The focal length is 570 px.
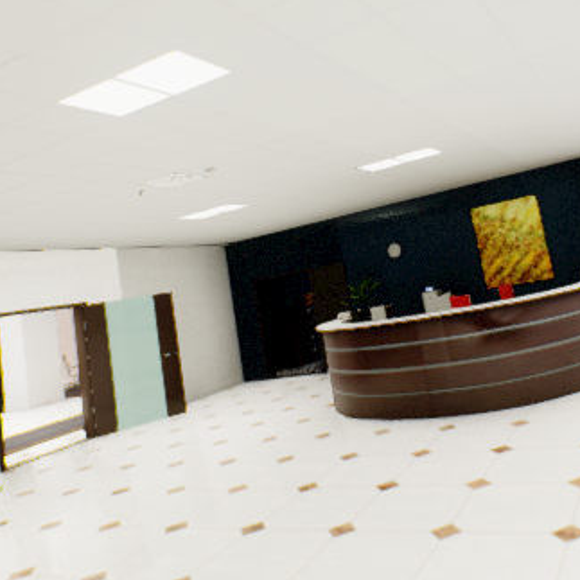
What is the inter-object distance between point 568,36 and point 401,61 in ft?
3.90

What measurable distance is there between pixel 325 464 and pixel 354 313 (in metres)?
2.44

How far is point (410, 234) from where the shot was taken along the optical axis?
10.7 meters

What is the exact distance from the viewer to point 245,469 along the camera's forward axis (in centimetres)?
624

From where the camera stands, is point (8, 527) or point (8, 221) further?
point (8, 221)

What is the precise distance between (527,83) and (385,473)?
3.52m

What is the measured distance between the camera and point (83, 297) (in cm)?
1016

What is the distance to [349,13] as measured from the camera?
285 cm

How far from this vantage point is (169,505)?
565 centimetres

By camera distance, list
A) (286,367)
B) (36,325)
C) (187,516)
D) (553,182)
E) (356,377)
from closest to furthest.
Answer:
(187,516) < (356,377) < (553,182) < (286,367) < (36,325)

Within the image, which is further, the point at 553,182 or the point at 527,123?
the point at 553,182

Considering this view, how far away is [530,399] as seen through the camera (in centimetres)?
619

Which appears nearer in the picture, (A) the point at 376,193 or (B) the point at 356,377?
(B) the point at 356,377

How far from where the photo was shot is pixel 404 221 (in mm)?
10710

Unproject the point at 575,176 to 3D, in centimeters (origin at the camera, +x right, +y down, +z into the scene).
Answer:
(479, -187, 890)

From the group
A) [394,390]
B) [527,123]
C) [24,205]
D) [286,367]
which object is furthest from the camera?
[286,367]

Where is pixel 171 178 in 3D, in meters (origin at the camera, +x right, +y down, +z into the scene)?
(-1.19, -1.18, 6.05)

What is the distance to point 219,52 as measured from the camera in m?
3.16

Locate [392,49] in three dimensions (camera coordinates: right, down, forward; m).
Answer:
(0.64, -1.52, 3.39)

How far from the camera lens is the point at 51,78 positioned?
3252mm

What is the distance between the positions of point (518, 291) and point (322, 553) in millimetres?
7045

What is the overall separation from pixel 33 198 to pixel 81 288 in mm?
4268

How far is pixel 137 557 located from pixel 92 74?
333 cm
